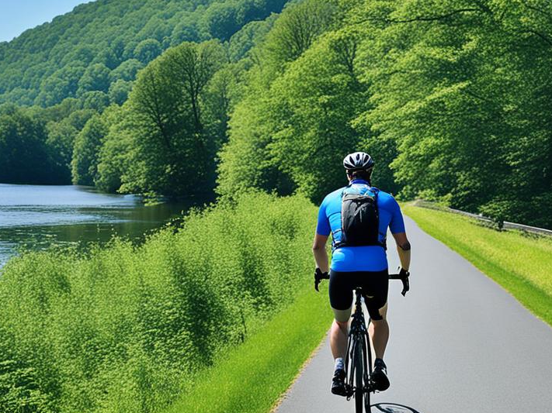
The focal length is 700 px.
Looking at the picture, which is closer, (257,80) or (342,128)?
(342,128)

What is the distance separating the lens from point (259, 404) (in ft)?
22.7

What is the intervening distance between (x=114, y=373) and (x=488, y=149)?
2818cm

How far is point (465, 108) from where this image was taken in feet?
110

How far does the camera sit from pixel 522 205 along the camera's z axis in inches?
1240

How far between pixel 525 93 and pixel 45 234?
26434 millimetres

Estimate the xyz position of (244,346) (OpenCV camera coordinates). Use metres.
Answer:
(-0.47, 2.11, 10.50)

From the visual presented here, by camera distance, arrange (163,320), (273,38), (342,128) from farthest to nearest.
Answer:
(273,38), (342,128), (163,320)

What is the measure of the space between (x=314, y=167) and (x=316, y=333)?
40925 millimetres

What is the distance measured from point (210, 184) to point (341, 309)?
71264 mm

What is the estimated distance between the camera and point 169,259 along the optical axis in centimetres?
1537

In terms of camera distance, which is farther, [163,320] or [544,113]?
[544,113]

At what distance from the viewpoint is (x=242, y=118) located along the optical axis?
61184mm

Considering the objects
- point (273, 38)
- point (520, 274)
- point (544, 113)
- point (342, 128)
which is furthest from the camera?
point (273, 38)

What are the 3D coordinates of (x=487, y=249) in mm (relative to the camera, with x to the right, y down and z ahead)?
(6215, 1276, 20971)

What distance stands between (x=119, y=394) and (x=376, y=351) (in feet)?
12.6

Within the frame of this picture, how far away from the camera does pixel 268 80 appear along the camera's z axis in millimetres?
61909

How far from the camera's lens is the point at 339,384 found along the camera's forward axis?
5.80 m

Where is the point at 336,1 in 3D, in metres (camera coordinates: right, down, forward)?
(5.06, -17.27, 58.88)

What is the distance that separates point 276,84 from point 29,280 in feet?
127

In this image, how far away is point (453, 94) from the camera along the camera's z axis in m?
32.6

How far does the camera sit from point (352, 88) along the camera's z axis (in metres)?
52.6
